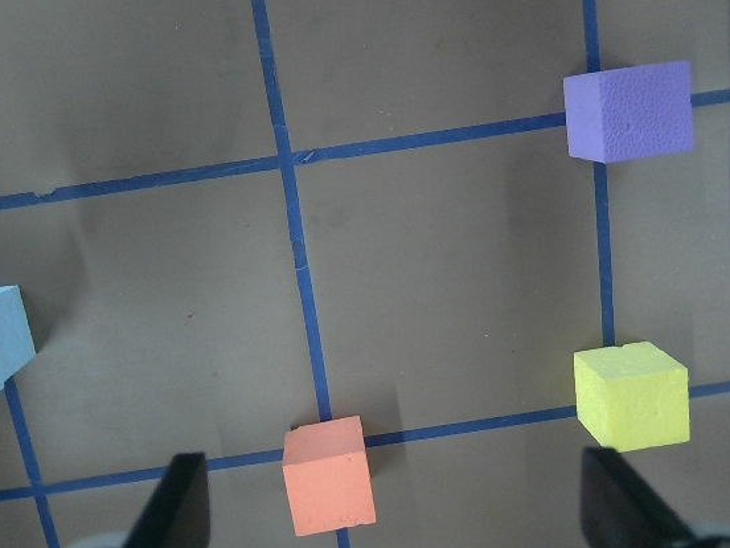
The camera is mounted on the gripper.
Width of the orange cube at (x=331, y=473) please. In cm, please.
6.2 cm
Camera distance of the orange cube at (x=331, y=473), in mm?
446 mm
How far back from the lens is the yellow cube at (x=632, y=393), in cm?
44.2 cm
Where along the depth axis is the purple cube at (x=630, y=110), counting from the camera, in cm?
40.0 cm
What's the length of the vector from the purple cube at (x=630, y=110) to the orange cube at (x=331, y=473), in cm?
32.3 cm
